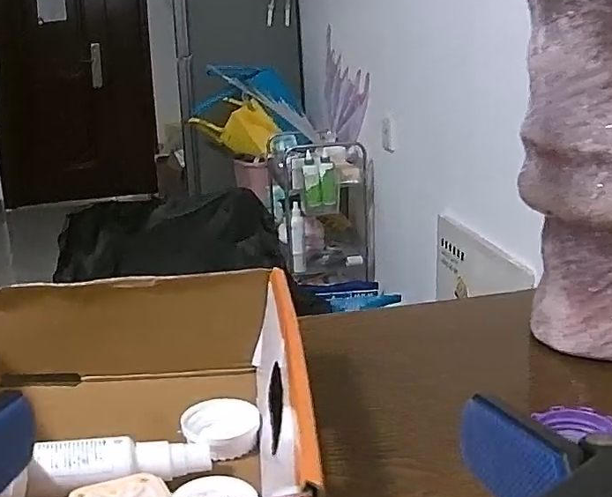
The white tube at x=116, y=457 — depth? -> Around 0.28 m.
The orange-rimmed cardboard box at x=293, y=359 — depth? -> Around 0.28 m.
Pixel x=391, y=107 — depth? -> Around 1.71 m.
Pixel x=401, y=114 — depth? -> Around 1.64 m.
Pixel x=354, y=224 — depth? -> Around 1.94 m.
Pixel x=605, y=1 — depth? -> Around 0.34 m.
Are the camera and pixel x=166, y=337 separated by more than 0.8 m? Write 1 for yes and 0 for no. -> 0
